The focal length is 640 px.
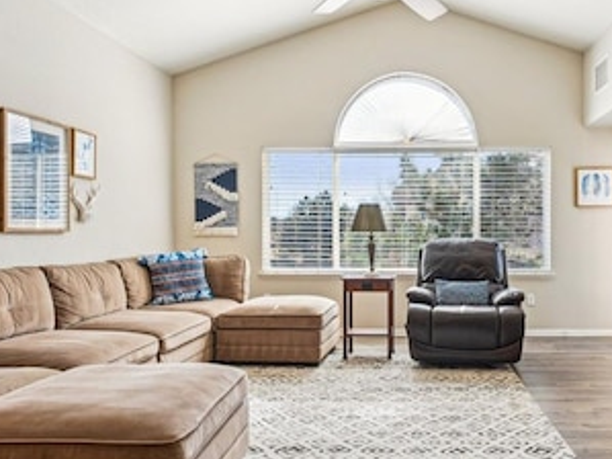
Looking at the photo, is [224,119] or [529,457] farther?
[224,119]

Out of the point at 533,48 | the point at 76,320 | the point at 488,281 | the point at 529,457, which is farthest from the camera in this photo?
the point at 533,48

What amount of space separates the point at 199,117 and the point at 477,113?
2.96 m

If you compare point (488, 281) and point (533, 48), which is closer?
point (488, 281)

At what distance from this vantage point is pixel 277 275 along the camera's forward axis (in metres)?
6.83

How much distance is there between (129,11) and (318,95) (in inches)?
83.5

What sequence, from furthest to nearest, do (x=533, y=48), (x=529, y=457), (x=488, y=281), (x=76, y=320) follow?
(x=533, y=48)
(x=488, y=281)
(x=76, y=320)
(x=529, y=457)

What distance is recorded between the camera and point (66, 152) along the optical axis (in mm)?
5100

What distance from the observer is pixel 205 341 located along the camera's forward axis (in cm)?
504

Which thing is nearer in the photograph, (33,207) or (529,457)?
(529,457)

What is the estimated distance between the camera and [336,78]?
6.79 metres

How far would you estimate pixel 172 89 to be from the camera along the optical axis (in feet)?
23.4

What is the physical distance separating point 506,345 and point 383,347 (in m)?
1.47

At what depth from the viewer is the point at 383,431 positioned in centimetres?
333

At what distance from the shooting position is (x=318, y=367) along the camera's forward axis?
5.03 metres

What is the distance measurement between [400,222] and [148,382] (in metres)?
4.50

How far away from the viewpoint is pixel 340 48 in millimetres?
6774

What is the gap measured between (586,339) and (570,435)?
326cm

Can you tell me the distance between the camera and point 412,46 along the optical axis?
262 inches

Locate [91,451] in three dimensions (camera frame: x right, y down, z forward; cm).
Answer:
(-65, 69, 206)

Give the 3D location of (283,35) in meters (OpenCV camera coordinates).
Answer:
(-0.20, -2.00, 6.80)

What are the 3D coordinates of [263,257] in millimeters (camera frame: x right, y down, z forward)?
(-423, 302, 6886)

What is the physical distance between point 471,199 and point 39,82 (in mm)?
4047
